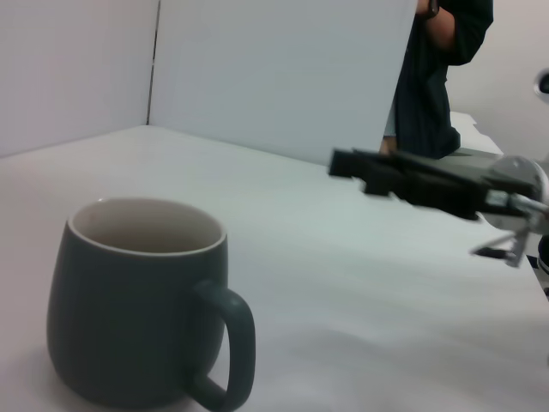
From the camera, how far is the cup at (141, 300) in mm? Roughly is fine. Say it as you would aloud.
two hundred forty-one millimetres

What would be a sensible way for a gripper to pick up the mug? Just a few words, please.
Grip its handle or rim, keeping it upright.

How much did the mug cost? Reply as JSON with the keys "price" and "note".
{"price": null, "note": "The price can't be told from the photo."}

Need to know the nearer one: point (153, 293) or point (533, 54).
point (153, 293)

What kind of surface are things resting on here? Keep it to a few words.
A smooth white tabletop.

